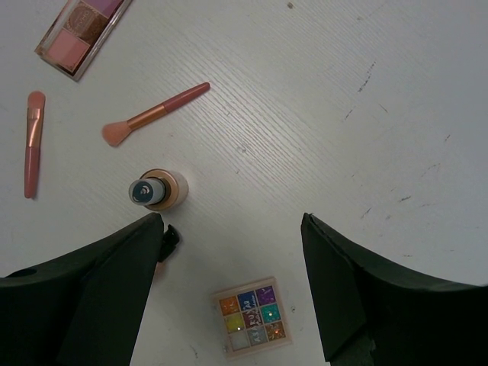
Relative to the upright bottle located at <156, 189>, is steering to the right a move toward or away from it?

away from

Seen from the wrist camera, if the pink palette located at <80, 30> were carried over to a box held by the gripper, which way would the pink palette located at <80, 30> move, left or right?

right

If you sort the upright bottle located at <156, 189> and the multicoloured square compact located at <252, 316> by negative x ascending, which is at index 0, the multicoloured square compact located at <252, 316> or the upright bottle located at <156, 189>?

the multicoloured square compact

Which sits closer to the frame's right border: the pink palette located at <80, 30> or the multicoloured square compact located at <252, 316>?

the multicoloured square compact

